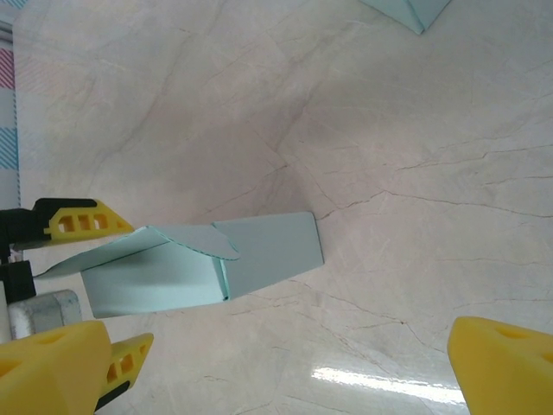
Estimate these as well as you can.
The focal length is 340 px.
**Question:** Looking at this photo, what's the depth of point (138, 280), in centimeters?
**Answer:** 21.4 centimeters

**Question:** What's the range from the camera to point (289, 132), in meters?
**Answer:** 0.271 meters

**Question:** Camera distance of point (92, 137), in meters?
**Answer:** 0.474 meters

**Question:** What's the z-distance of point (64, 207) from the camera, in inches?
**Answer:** 8.4 inches

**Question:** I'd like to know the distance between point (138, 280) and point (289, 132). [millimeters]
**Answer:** 156 millimeters

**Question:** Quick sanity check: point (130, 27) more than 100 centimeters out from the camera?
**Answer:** No

